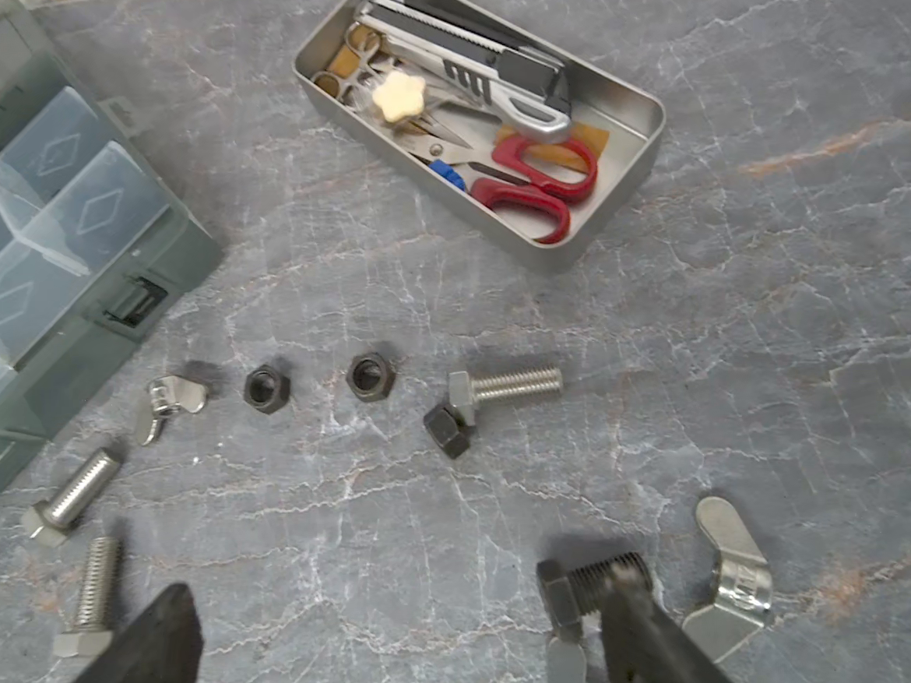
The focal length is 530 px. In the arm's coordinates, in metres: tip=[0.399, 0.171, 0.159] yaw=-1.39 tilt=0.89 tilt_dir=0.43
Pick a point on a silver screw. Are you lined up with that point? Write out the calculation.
Silver screw: at (84, 638)
Where the gripper would land, going straight down: (493, 574)
Error right in the image ≈ -0.190 m
Error up in the image ≈ -0.026 m
Image right, in the arm's axes = (cos(yaw), sin(yaw)) = (cos(-1.39), sin(-1.39)) = (0.180, -0.984)
Image up, in the arm's axes = (-sin(yaw), cos(yaw)) = (0.984, 0.180)
Move = error right × image right + error up × image up = -0.190 × (0.180, -0.984) + (-0.026) × (0.984, 0.180) = (-0.060, 0.182) m
New position = tip + move = (0.399, 0.171) + (-0.060, 0.182) = (0.339, 0.353) m
Length of the move = √((-0.060)² + 0.182²) = 0.192 m
Lined up (within 0.02 m)? 0.192 ≥ 0.02, so no
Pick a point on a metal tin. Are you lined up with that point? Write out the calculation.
Metal tin: at (613, 107)
Where the gripper would land, going straight down: (493, 574)
Error right in the image ≈ 0.077 m
Error up in the image ≈ 0.201 m
Image right, in the arm's axes = (cos(yaw), sin(yaw)) = (cos(-1.39), sin(-1.39)) = (0.180, -0.984)
Image up, in the arm's axes = (-sin(yaw), cos(yaw)) = (0.984, 0.180)
Move = error right × image right + error up × image up = 0.077 × (0.180, -0.984) + 0.201 × (0.984, 0.180) = (0.212, -0.040) m
New position = tip + move = (0.399, 0.171) + (0.212, -0.040) = (0.611, 0.131) m
Length of the move = √(0.212² + (-0.040)²) = 0.216 m
Lined up (within 0.02 m)? 0.216 ≥ 0.02, so no
